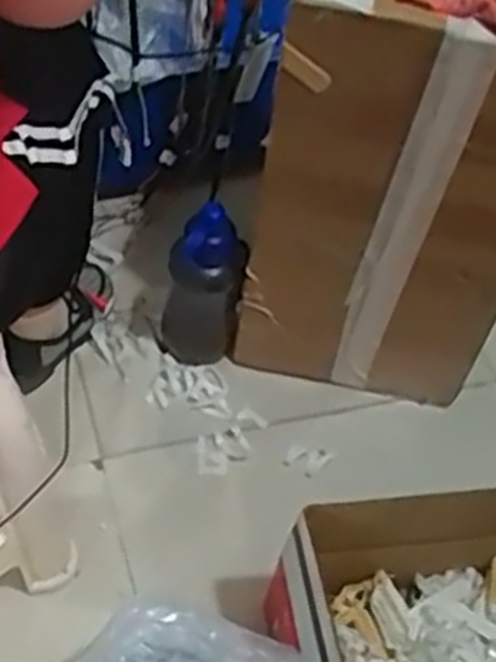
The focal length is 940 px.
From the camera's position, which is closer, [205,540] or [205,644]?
[205,644]

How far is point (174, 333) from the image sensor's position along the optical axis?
1.357 m

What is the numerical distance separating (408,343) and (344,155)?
0.328 meters

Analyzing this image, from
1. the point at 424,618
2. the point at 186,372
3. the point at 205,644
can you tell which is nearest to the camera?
the point at 205,644

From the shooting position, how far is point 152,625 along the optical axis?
950 millimetres

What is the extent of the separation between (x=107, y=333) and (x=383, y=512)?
0.525 metres

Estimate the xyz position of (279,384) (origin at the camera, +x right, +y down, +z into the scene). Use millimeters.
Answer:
(44, 79, 1363)

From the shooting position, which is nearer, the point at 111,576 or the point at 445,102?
the point at 445,102

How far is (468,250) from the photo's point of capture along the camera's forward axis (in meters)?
1.152

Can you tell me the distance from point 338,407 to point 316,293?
20.4 centimetres

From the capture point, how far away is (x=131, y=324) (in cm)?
141.1

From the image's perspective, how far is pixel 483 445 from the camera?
1343 mm

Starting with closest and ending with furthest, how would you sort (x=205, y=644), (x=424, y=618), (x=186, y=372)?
1. (x=205, y=644)
2. (x=424, y=618)
3. (x=186, y=372)

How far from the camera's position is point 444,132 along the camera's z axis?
100.9 centimetres

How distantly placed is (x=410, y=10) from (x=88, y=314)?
2.028 feet

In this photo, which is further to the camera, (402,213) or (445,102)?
(402,213)

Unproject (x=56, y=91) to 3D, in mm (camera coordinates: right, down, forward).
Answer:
(-202, -249, 1001)

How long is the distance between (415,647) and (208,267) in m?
0.536

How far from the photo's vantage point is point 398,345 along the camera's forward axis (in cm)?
131.1

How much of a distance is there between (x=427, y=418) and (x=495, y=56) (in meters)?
0.566

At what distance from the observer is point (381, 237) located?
3.800 feet

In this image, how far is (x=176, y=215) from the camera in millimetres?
1493

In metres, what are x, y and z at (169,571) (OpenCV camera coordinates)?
(-0.098, 0.303, 1.154)
